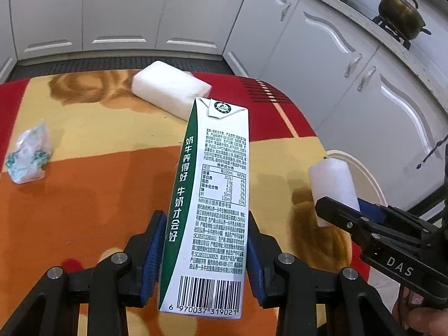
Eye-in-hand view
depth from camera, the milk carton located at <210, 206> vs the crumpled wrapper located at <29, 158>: closer
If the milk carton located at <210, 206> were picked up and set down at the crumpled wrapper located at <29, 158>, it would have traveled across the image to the left.
